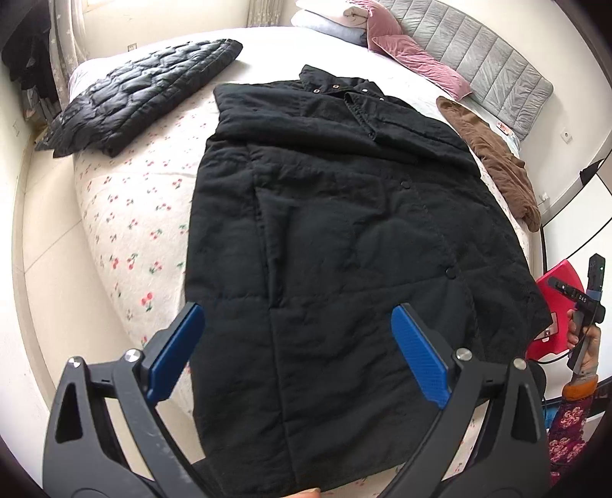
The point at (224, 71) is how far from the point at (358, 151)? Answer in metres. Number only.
0.521
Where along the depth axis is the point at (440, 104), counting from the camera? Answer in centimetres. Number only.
69.3
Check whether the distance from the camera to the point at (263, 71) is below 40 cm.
no
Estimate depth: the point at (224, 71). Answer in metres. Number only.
0.525
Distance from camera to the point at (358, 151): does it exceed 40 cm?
no
